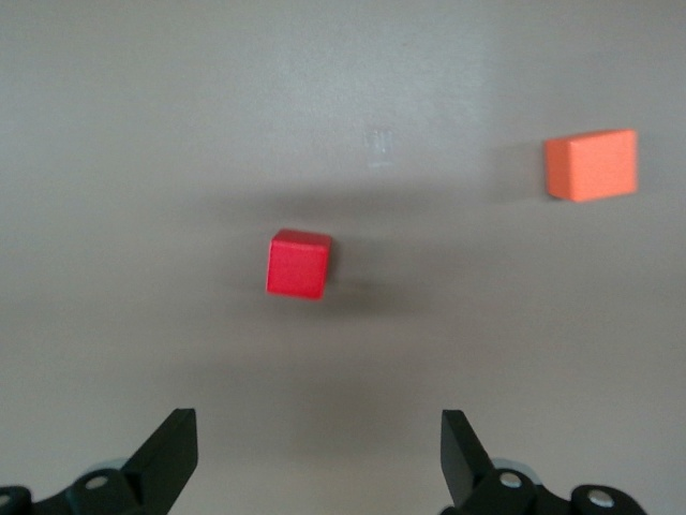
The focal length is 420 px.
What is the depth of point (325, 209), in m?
0.386
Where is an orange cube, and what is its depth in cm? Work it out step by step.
Position in the image: (592, 165)
Endpoints: (589, 133), (594, 199)
Size in the image = sqrt((594 - 589)^2 + (199 - 133)^2) = 66 px
Real size ≈ 5.2 cm
Distance = focal length * real size / size in the image = 420 * 5.2 / 66 = 33.1 cm
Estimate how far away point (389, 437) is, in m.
0.452
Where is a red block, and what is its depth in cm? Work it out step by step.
Position in the image: (298, 254)
Endpoints: (293, 295), (302, 231)
Size in the image = sqrt((302 - 293)^2 + (295 - 231)^2) = 65 px
Real size ≈ 5.8 cm
Distance = focal length * real size / size in the image = 420 * 5.8 / 65 = 37.5 cm
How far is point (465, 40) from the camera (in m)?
0.341
